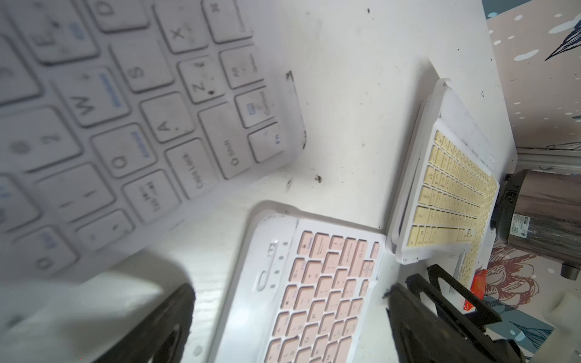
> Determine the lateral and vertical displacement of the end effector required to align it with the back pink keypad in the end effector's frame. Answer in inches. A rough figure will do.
1 to the right; 2 down
